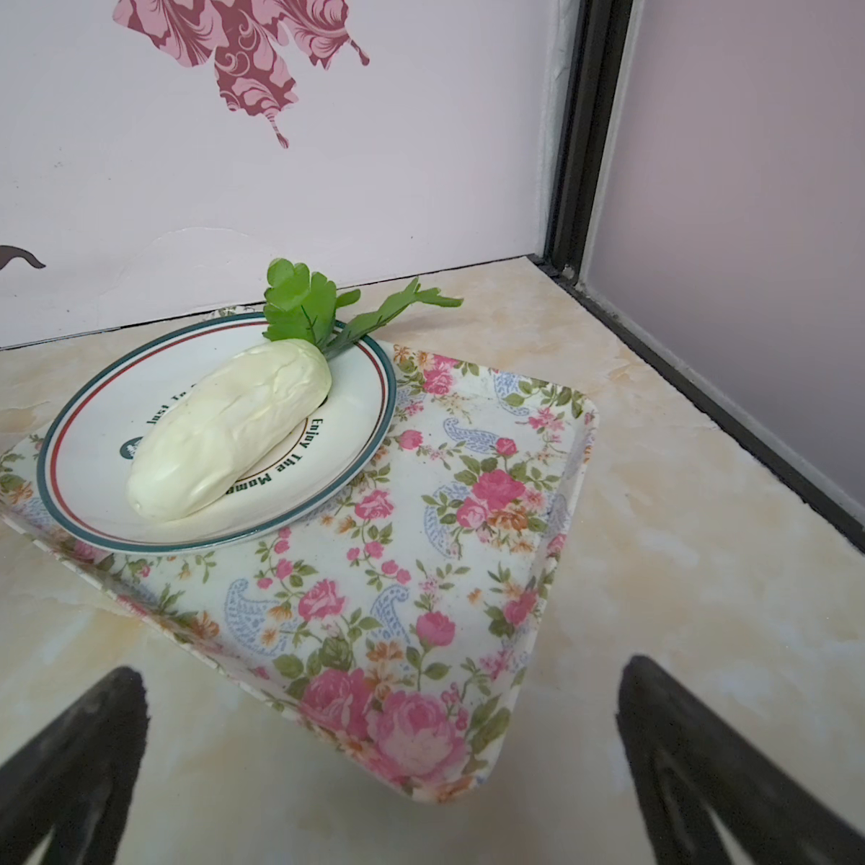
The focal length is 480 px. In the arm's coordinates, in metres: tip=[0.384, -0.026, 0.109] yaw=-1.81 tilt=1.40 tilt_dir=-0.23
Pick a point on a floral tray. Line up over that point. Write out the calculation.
Floral tray: at (457, 600)
Where the gripper would land: (410, 857)
Error right in the picture ≈ 0.024 m
Error up in the picture ≈ 0.081 m
Picture right, in the arm's axes = (cos(yaw), sin(yaw)) = (cos(-1.81), sin(-1.81)) = (-0.237, -0.972)
Picture up, in the arm's axes = (-sin(yaw), cos(yaw)) = (0.972, -0.237)
Move = error right × picture right + error up × picture up = 0.024 × (-0.237, -0.972) + 0.081 × (0.972, -0.237) = (0.073, -0.043) m
Goal = tip + move = (0.384, -0.026) + (0.073, -0.043) = (0.457, -0.069) m
Distance to move = √(0.073² + (-0.043)²) = 0.085 m
Lined up already (within 0.02 m)? 0.085 ≥ 0.02, so no
